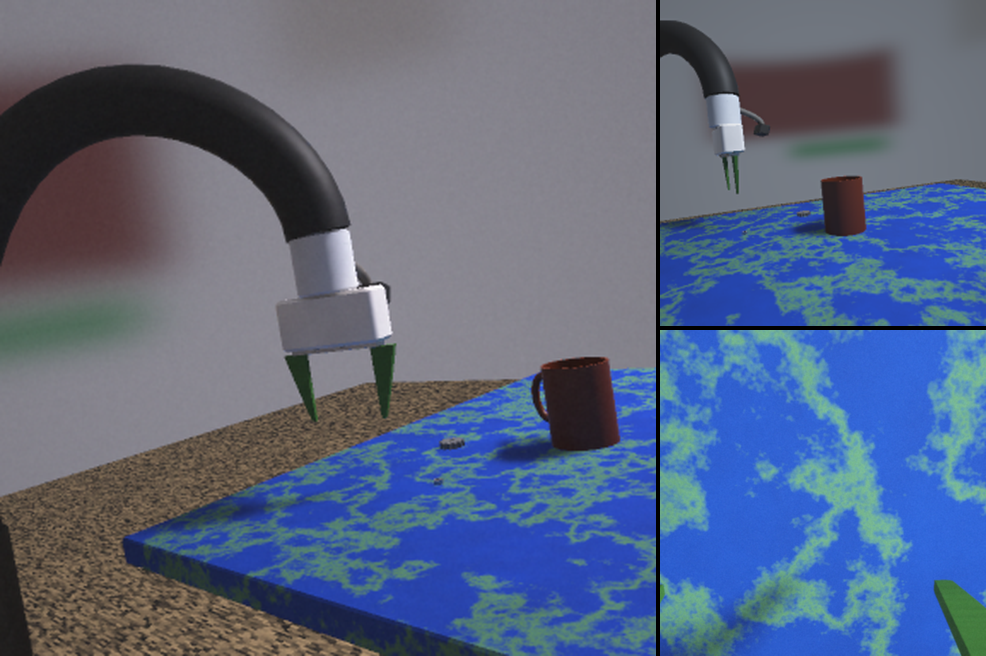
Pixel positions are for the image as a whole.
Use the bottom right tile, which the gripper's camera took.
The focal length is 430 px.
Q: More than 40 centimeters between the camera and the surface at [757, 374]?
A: no
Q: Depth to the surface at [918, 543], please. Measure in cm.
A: 22.3 centimeters
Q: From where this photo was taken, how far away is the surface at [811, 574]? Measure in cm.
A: 23.0 centimeters
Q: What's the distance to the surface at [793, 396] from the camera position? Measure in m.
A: 0.200 meters
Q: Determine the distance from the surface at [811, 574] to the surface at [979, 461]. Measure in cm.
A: 10.2 centimeters
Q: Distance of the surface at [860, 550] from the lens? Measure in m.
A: 0.225 meters
